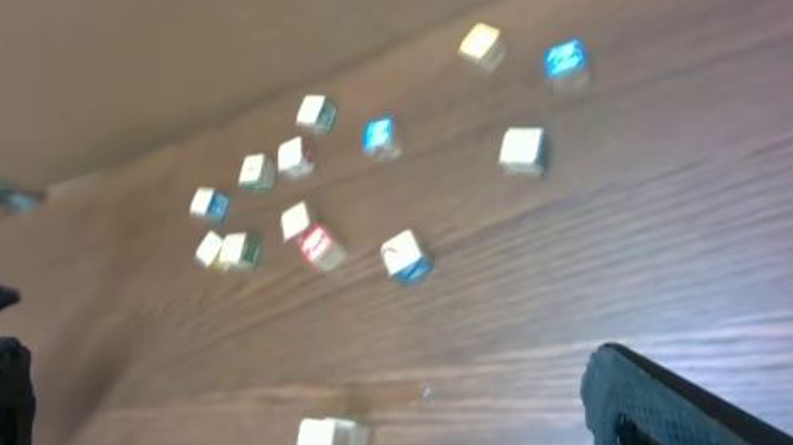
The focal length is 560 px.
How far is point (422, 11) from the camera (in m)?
0.624
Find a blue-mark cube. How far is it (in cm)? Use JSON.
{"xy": [210, 203], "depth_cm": 67.7}
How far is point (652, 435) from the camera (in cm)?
7.7
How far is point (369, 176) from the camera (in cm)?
59.4
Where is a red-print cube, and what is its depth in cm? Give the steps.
Pixel: (319, 248)
Opposite edges: (303, 233), (336, 265)
Span in the image = √((336 − 303)² + (265 − 233)²) = 46 px
Physical span ≈ 4.6 cm
Distance = focal length × physical span / span in the image = 560 × 4.6 / 46 = 56.0 cm
